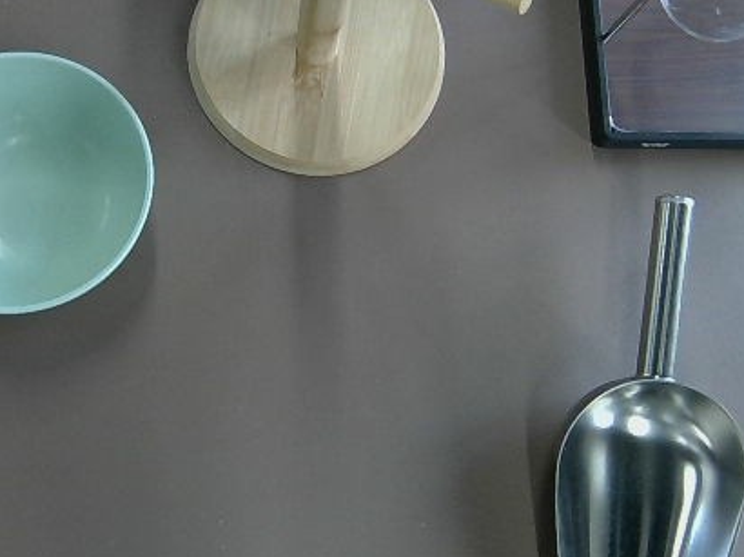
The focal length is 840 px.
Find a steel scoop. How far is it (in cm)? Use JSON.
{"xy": [654, 528], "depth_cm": 42.3}
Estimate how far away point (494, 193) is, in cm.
48.6
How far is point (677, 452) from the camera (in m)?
0.429
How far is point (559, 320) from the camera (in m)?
0.471
